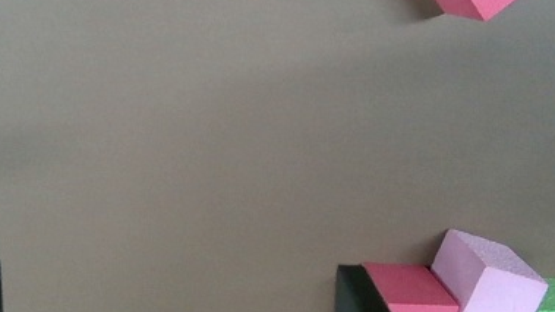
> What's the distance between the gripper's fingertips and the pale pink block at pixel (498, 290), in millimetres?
389mm
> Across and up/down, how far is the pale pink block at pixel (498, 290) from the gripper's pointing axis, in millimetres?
243mm right and 131mm down
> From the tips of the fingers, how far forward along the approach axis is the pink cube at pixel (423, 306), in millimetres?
272mm
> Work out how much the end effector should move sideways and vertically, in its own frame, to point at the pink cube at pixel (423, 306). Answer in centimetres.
18cm right and 14cm down
